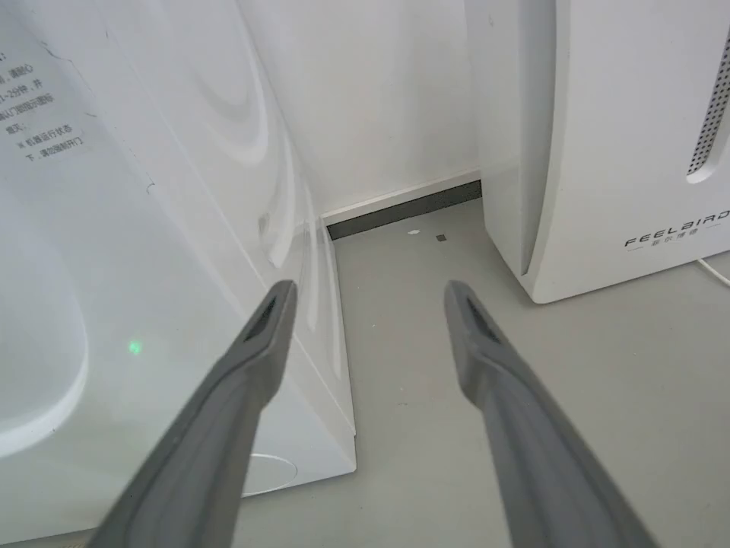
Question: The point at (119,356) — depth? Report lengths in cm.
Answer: Around 26.3 cm.

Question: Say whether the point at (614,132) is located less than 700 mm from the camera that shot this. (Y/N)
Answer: Y.

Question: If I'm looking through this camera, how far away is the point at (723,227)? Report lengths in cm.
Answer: It's 49.6 cm away.

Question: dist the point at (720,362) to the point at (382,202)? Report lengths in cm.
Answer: About 59.7 cm apart.

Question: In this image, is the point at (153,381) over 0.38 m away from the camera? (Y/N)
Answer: N.

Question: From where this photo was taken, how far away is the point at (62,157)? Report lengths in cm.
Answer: It's 17.2 cm away.

